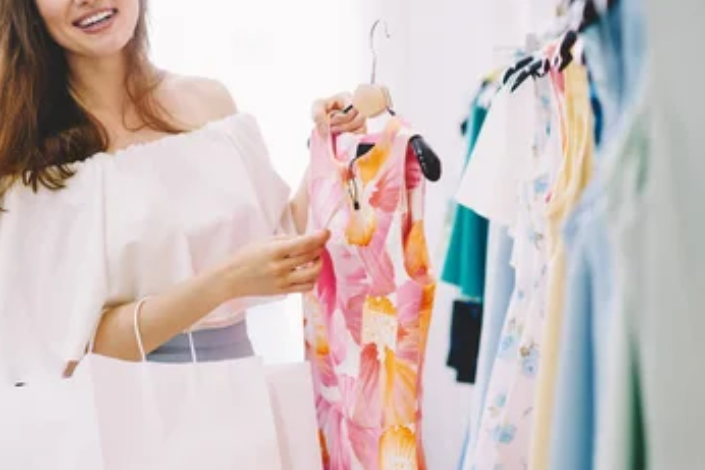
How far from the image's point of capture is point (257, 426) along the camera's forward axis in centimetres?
121

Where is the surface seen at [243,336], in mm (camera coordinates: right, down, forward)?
(-174, 162, 1665)

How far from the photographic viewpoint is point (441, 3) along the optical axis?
9.78ft

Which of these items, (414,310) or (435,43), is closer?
(414,310)

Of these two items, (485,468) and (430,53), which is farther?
(430,53)

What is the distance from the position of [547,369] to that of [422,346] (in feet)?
1.40

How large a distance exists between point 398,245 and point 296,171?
183 cm

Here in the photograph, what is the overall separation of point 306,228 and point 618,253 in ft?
3.63

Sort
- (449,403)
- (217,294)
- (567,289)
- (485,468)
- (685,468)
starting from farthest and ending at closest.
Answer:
1. (449,403)
2. (217,294)
3. (485,468)
4. (567,289)
5. (685,468)

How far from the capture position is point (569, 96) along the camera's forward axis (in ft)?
3.04

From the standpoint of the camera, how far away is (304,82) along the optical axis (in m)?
3.03

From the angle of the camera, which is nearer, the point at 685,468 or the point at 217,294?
the point at 685,468

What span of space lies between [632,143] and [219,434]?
2.35ft

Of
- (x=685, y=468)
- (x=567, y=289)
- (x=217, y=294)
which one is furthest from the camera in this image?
(x=217, y=294)

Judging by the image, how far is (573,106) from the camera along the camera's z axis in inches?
35.5

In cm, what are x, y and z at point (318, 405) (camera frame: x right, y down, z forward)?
(-5, 23, 139)

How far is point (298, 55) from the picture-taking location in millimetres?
3039

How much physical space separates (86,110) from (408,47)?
1516mm

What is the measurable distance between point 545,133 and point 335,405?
43 centimetres

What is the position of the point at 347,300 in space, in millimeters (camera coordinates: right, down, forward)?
(-7, 82, 1318)

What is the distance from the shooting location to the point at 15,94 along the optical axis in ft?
5.18

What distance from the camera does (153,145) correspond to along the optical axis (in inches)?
61.8

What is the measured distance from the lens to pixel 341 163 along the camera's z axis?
134 centimetres
